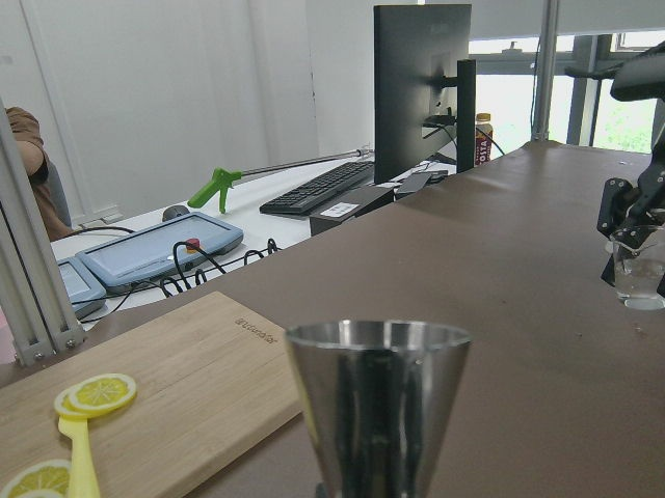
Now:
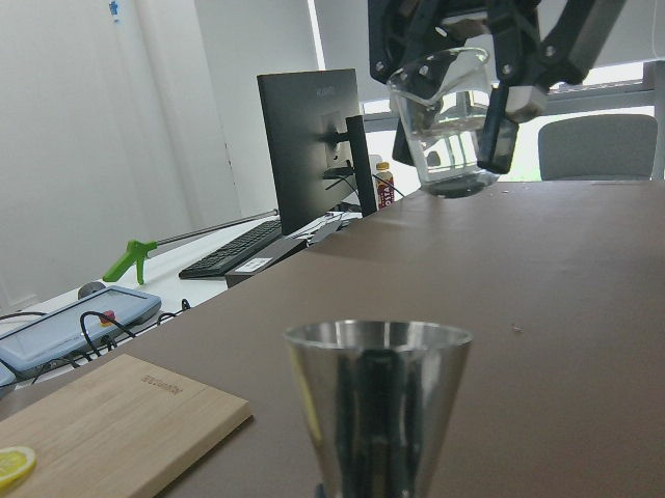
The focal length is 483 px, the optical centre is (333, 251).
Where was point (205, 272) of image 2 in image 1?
[286, 209]
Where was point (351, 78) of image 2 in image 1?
[467, 15]
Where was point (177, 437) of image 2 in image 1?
[274, 391]
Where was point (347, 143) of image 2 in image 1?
[454, 89]
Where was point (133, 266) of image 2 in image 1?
[217, 194]
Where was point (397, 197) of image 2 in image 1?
[495, 153]
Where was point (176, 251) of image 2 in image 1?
[257, 183]
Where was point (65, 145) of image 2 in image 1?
[154, 60]
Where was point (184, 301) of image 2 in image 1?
[271, 240]
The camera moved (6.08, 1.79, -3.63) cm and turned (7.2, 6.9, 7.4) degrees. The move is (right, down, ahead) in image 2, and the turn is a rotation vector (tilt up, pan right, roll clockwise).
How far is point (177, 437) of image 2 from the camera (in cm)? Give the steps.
Same point in image 1: (274, 391)
Lens distortion: small
Corrected for the turn = (274, 391) rotated by (-7.2, -6.9, -7.4) degrees = (234, 474)
Disparity in x = 234 − 177 = 57 px
Pixels from centre = 234 − 333 = -99 px
Depth = (focal length × move right − pixels from centre × move ahead) ÷ disparity = (483 × 6.08 − (-99) × (-3.63)) ÷ 57 = (2936.64 − 359.37) ÷ 57 = 2577.27 ÷ 57 = 45.2 cm
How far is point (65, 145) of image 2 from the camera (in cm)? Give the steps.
Same point in image 1: (154, 60)
Lens distortion: small
Corrected for the turn = (154, 60) rotated by (-7.2, -6.9, -7.4) degrees = (73, 147)
Disparity in x = 73 − 65 = 8 px, too small to triangulate
Depth ≈ 245.4 cm
